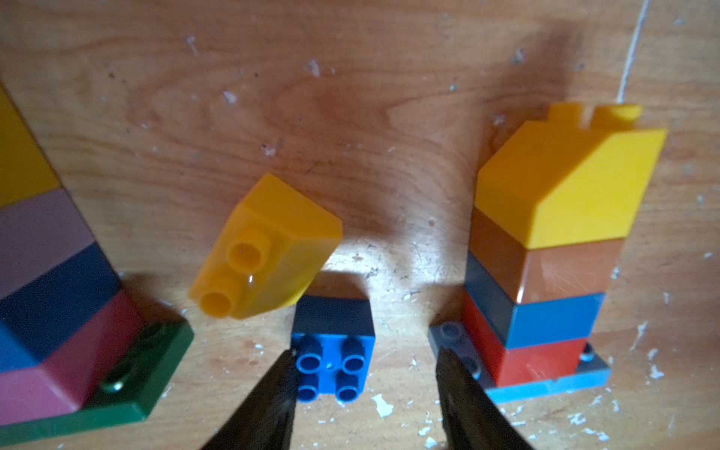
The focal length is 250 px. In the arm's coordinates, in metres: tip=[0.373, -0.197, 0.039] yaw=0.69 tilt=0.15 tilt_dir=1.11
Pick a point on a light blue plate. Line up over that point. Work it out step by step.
Light blue plate: pixel (551, 386)
Spot straight below the gripper: (363, 360)
Gap right in the image: about 0.074 m
Gap up in the image: about -0.013 m
Image right, in the arm's axes = (cos(yaw), sin(yaw)) = (cos(0.69), sin(0.69)) = (0.771, 0.637)
Image up, in the arm's axes = (-sin(yaw), cos(yaw)) = (-0.637, 0.771)
Move = gap right * image right + gap up * image up = 0.074 * (0.771, 0.637) + (-0.013) * (-0.637, 0.771) = (0.065, 0.037) m
New position = tip + move = (0.373, -0.197) + (0.065, 0.037) = (0.438, -0.160) m
Length of the move = sqrt(0.065^2 + 0.037^2) = 0.075 m
Lined up already (within 0.02 m)? 0.075 >= 0.02, so no
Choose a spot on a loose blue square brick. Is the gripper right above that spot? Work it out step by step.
Loose blue square brick: pixel (334, 350)
Spot straight below the gripper: (363, 360)
Gap right in the image: about -0.011 m
Gap up in the image: about 0.003 m
Image right, in the arm's axes = (cos(yaw), sin(yaw)) = (cos(0.69), sin(0.69)) = (0.771, 0.637)
Image up, in the arm's axes = (-sin(yaw), cos(yaw)) = (-0.637, 0.771)
Move = gap right * image right + gap up * image up = -0.011 * (0.771, 0.637) + 0.003 * (-0.637, 0.771) = (-0.010, -0.005) m
New position = tip + move = (0.373, -0.197) + (-0.010, -0.005) = (0.363, -0.202) m
Length of the move = sqrt((-0.010)^2 + (-0.005)^2) = 0.011 m
Lined up (within 0.02 m)? 0.011 < 0.02, so yes
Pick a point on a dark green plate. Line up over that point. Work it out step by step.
Dark green plate: pixel (141, 381)
Spot straight below the gripper: (363, 360)
Gap right in the image: about -0.074 m
Gap up in the image: about 0.005 m, ignoring height (the point only appears below the landing spot because of the viewpoint)
Image right, in the arm's axes = (cos(yaw), sin(yaw)) = (cos(0.69), sin(0.69)) = (0.771, 0.637)
Image up, in the arm's axes = (-sin(yaw), cos(yaw)) = (-0.637, 0.771)
Move = gap right * image right + gap up * image up = -0.074 * (0.771, 0.637) + 0.005 * (-0.637, 0.771) = (-0.060, -0.043) m
New position = tip + move = (0.373, -0.197) + (-0.060, -0.043) = (0.313, -0.240) m
Length of the move = sqrt((-0.060)^2 + (-0.043)^2) = 0.074 m
Lined up already (within 0.02 m)? 0.074 >= 0.02, so no
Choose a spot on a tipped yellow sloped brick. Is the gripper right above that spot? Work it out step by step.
Tipped yellow sloped brick: pixel (269, 241)
Spot straight below the gripper: (363, 360)
Gap right in the image: about -0.024 m
Gap up in the image: about 0.054 m
Image right, in the arm's axes = (cos(yaw), sin(yaw)) = (cos(0.69), sin(0.69)) = (0.771, 0.637)
Image up, in the arm's axes = (-sin(yaw), cos(yaw)) = (-0.637, 0.771)
Move = gap right * image right + gap up * image up = -0.024 * (0.771, 0.637) + 0.054 * (-0.637, 0.771) = (-0.053, 0.026) m
New position = tip + move = (0.373, -0.197) + (-0.053, 0.026) = (0.320, -0.171) m
Length of the move = sqrt((-0.053)^2 + 0.026^2) = 0.059 m
Lined up (within 0.02 m)? 0.059 >= 0.02, so no
